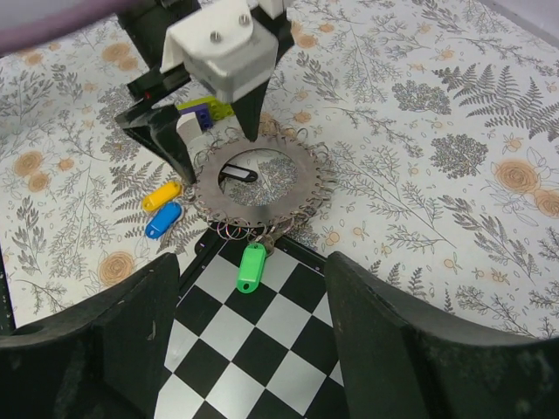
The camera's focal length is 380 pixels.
1. How far left/right must the TCP travel to sit in line with the yellow key at pixel (163, 195)?
left by 3.9 in
2. How far past the fingertips, in the pointing direction, is the yellow key at pixel (163, 195)?
8.1 in
3. my fingertips and the green key at pixel (253, 257), less than 20 in apart? Reply YES or NO.
YES
4. the chessboard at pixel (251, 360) less than 20 in from the end effector fingertips
Reply YES or NO.
YES
